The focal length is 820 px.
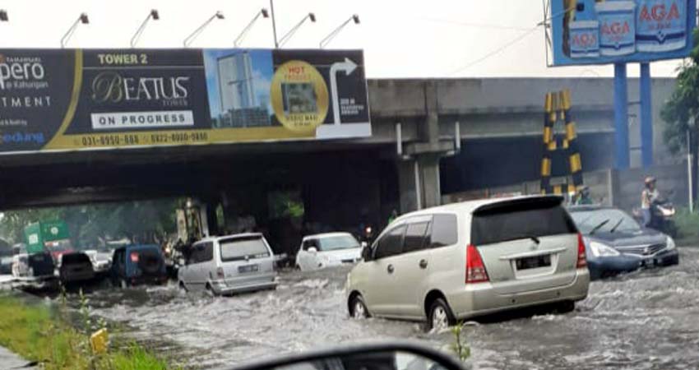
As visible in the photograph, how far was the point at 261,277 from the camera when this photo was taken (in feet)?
61.3

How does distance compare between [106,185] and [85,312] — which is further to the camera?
[106,185]

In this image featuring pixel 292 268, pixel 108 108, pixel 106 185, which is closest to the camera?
pixel 108 108

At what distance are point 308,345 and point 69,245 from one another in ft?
225

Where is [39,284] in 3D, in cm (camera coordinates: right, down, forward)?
(-1360, 434, 3603)

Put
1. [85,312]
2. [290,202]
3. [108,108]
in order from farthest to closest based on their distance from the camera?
[290,202], [108,108], [85,312]

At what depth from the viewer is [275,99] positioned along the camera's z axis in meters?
29.5

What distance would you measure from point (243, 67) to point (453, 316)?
69.1ft

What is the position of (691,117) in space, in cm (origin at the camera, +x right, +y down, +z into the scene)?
(1204, -236, 2897)

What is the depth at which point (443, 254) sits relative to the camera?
31.4ft

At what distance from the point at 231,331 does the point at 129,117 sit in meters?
15.7

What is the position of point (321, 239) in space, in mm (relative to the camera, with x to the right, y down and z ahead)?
(-840, 1619, 24344)

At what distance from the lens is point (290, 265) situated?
34969 millimetres

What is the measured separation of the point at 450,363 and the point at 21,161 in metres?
26.7

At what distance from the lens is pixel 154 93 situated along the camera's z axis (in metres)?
27.3

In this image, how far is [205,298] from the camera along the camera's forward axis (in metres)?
18.6

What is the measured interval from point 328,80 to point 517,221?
2161 cm

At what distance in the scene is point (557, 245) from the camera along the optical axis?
31.4 ft

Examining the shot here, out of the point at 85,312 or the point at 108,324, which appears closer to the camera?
the point at 85,312

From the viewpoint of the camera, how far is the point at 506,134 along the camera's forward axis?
113ft

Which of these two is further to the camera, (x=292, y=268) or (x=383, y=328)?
(x=292, y=268)

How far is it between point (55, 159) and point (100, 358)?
2077cm

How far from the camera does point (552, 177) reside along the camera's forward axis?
30.7m
